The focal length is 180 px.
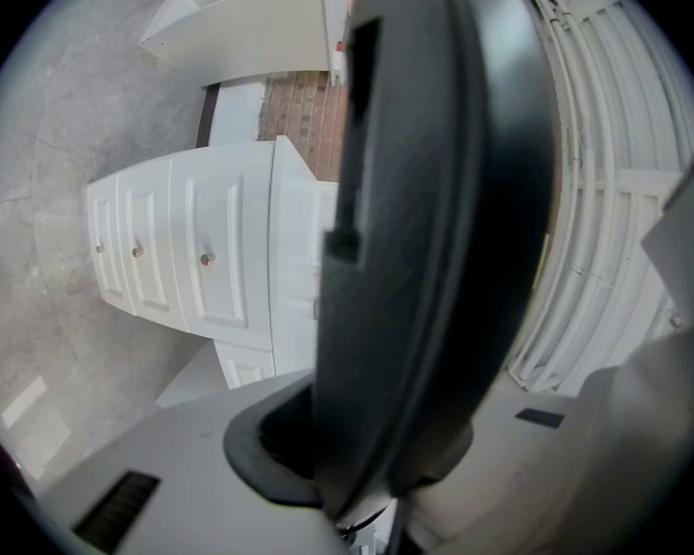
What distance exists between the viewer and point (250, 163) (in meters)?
0.226

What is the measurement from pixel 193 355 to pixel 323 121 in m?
1.518

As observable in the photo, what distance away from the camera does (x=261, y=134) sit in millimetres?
693

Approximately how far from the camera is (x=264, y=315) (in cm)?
30.8

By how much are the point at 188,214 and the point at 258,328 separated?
24.7 cm

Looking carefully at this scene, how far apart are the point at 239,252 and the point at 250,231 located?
0.042 metres

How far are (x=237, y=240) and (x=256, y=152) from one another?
144 millimetres

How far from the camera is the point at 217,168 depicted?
0.223 metres

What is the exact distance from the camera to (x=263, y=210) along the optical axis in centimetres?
25.1

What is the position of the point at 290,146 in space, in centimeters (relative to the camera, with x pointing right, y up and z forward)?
(-9.0, 21.2, 24.1)

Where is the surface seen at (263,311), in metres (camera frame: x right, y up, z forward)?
(-0.152, -0.063, 0.306)

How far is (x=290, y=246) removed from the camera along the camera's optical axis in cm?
34.9

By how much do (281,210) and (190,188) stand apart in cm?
17.7

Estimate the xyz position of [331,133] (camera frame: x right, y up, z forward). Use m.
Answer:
(-0.075, 0.692, 0.712)

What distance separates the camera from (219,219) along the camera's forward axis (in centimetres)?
25.1

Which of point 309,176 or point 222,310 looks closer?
point 222,310

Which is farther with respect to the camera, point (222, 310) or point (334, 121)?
point (334, 121)

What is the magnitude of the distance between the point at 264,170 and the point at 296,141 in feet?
2.322

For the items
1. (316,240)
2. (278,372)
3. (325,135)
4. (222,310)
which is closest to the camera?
(222,310)

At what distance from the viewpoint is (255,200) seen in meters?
0.245

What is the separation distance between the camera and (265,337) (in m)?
0.323

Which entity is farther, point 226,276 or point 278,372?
point 278,372

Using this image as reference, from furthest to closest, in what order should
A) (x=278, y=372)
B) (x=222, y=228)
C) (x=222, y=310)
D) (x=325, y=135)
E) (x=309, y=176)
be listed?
(x=325, y=135), (x=309, y=176), (x=278, y=372), (x=222, y=310), (x=222, y=228)
